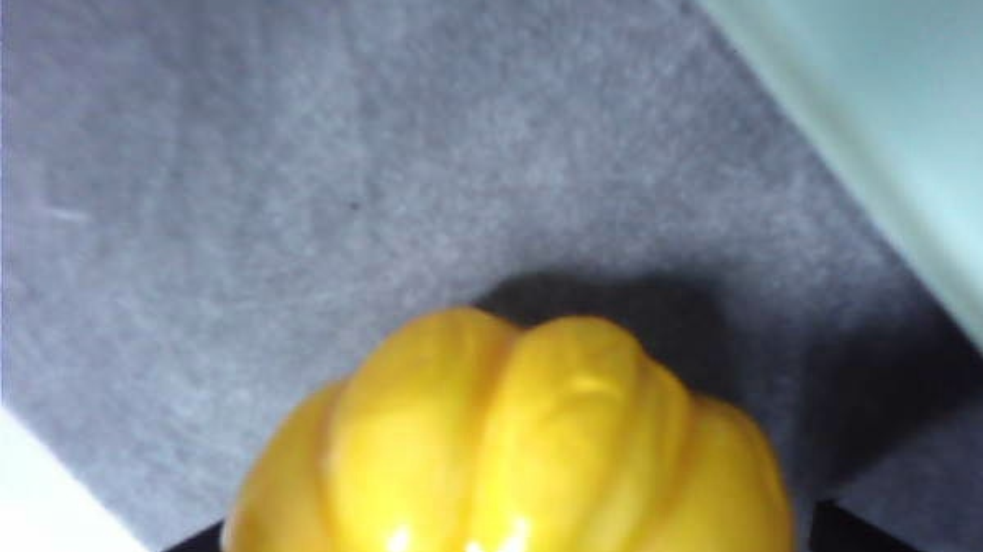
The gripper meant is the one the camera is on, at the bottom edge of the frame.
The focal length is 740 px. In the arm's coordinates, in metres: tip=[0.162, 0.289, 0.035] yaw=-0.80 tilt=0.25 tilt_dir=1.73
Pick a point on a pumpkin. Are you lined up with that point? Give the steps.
Pumpkin: pixel (516, 520)
Where the gripper would land: (543, 529)
Offset right in the picture ≈ 0.005 m, ignoring height (the point only appears left of the landing spot because of the viewpoint)
Offset up in the picture ≈ 0.021 m
Picture right, in the arm's axes = (cos(yaw), sin(yaw)) = (cos(-0.80), sin(-0.80)) = (0.697, -0.717)
Picture up, in the arm's axes = (-sin(yaw), cos(yaw)) = (0.717, 0.697)
Move = offset right * picture right + offset up * picture up = 0.005 * (0.697, -0.717) + 0.021 * (0.717, 0.697) = (0.019, 0.011) m
Goal = tip + move = (0.162, 0.289) + (0.019, 0.011) = (0.181, 0.300) m
Distance to move = sqrt(0.019^2 + 0.011^2) = 0.022 m
Lined up (within 0.02 m)? 0.022 >= 0.02, so no
